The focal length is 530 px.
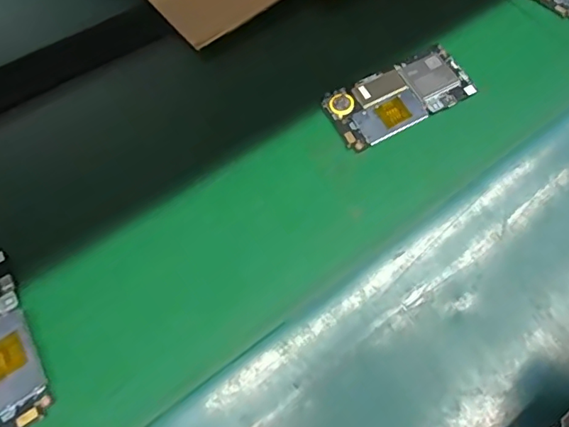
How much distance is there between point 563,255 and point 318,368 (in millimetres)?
187

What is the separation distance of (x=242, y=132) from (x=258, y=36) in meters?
0.12

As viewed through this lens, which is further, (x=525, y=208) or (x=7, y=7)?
(x=7, y=7)

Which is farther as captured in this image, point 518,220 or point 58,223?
point 58,223

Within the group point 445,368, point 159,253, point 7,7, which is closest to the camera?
point 445,368

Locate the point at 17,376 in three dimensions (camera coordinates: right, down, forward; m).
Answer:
(-0.157, 0.095, 0.392)

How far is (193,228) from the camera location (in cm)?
42.0

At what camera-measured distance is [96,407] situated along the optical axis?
376 millimetres

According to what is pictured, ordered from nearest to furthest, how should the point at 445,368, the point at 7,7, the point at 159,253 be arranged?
1. the point at 445,368
2. the point at 159,253
3. the point at 7,7

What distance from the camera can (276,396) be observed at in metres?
0.35

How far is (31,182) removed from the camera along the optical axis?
0.62 m

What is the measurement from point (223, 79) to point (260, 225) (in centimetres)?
29.4

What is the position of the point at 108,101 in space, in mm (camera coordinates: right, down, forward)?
(-196, -135, 658)

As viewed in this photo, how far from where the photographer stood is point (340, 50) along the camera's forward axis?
2.030 feet

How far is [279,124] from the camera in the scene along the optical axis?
0.67 metres

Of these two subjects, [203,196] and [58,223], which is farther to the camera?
[58,223]

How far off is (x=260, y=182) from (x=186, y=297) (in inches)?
3.88

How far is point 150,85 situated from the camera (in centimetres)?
66.4

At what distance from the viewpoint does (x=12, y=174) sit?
61.6 centimetres

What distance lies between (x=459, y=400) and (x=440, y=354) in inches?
1.13

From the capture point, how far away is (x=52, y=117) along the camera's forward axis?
64.0 centimetres

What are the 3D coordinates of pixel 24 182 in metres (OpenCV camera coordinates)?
(-0.258, -0.039, 0.620)

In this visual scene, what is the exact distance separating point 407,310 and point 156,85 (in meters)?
0.44
